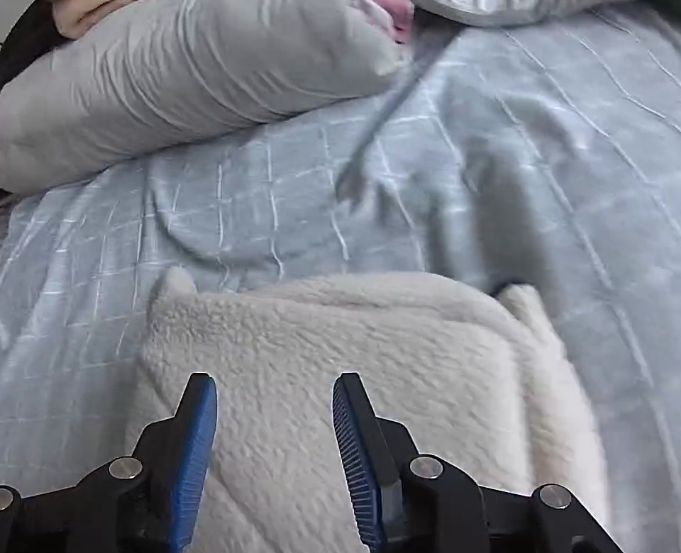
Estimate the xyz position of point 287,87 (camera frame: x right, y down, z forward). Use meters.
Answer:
(-0.055, -0.213, 0.464)

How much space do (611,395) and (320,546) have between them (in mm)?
173

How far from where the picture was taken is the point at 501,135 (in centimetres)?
37.1

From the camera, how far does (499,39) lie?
18.23 inches

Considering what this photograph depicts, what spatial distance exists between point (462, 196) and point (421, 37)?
31.1 centimetres

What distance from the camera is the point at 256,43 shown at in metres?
0.42

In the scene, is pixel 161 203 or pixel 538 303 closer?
pixel 538 303

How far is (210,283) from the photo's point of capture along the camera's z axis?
1.389 ft

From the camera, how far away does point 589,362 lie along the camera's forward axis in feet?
0.74

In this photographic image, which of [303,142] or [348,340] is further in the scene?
[303,142]

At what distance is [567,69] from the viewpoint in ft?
1.28

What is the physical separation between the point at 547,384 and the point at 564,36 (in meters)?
0.43

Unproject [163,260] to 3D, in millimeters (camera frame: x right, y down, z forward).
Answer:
(-195, -18, 461)

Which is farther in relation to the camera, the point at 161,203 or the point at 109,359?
the point at 161,203

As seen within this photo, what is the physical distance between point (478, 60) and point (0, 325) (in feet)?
2.55

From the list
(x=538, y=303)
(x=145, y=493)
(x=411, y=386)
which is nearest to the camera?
(x=145, y=493)

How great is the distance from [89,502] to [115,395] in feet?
1.13

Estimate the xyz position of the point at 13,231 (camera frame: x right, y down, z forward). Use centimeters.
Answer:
(-61.6, -8.6, 66.8)

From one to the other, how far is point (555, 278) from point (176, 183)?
17.99 inches

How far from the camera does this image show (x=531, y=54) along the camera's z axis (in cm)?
42.6

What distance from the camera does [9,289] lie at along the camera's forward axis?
22.70 inches

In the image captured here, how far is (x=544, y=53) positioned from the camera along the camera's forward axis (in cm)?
41.8

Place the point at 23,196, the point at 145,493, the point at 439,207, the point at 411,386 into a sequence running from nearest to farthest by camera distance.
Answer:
the point at 145,493, the point at 411,386, the point at 439,207, the point at 23,196
